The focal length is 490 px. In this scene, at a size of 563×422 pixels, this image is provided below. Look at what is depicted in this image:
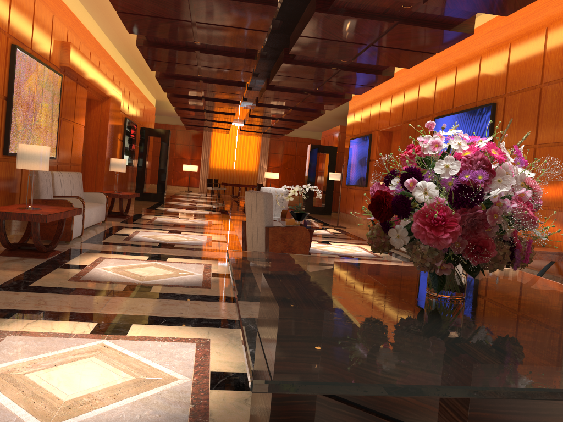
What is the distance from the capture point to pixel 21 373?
2537 millimetres

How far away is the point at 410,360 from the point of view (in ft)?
3.57

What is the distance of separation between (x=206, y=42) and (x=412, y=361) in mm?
7692

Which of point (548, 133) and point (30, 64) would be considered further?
point (30, 64)

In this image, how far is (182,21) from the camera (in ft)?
23.1

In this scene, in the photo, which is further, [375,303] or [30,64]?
[30,64]

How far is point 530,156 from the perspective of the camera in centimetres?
651

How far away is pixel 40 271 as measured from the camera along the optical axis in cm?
488

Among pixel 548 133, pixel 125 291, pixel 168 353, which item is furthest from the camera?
pixel 548 133

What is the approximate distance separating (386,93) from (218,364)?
10.6 meters

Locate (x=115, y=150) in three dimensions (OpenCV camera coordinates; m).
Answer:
(-4.37, -1.08, 12.79)

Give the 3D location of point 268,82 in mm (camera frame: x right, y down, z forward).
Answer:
(-329, -2658, 11890)

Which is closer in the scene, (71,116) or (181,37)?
(181,37)

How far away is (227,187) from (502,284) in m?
26.6

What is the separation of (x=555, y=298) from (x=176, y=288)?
11.3 ft

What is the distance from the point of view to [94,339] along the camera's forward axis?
3.11m

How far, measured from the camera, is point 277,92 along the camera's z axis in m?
12.0

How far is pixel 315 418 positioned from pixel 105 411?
1.20 meters

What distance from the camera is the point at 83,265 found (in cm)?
532

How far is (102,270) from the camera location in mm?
5188

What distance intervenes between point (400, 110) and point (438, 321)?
1039 cm

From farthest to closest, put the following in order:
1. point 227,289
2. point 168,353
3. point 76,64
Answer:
point 76,64 → point 227,289 → point 168,353

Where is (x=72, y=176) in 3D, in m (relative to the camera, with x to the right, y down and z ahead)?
(-3.66, -0.27, 8.52)
